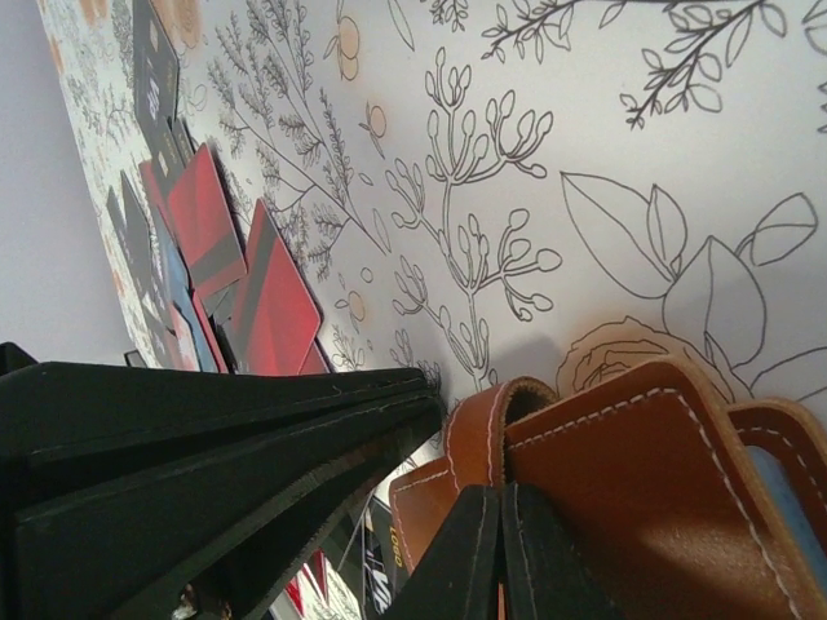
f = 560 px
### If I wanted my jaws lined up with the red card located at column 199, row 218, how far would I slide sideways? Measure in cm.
left by 14.0 cm

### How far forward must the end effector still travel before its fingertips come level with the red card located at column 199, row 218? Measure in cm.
16.6 cm

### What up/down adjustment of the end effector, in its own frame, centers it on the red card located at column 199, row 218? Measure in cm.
up by 0.5 cm

